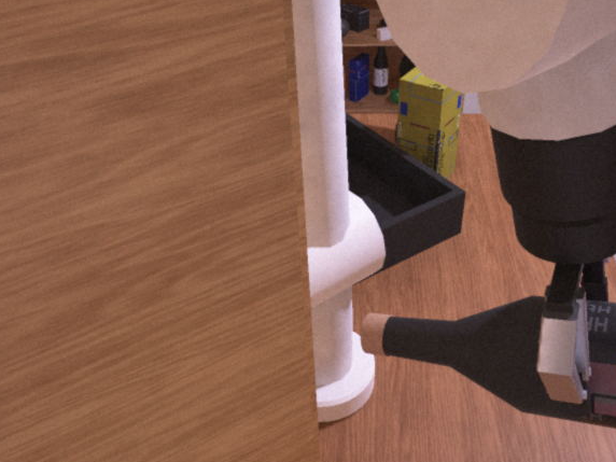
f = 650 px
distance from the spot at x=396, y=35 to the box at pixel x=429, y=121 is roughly 0.745 m
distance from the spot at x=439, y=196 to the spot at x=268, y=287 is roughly 0.607 m
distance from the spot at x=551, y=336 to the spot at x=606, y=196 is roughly 0.070 m
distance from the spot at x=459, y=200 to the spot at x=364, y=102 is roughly 1.823 m
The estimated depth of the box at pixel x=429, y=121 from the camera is 0.989 m.
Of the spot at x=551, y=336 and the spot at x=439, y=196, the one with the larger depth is the spot at x=439, y=196.
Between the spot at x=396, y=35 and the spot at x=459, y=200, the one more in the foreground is the spot at x=396, y=35.
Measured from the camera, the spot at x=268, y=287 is 0.407 m away.
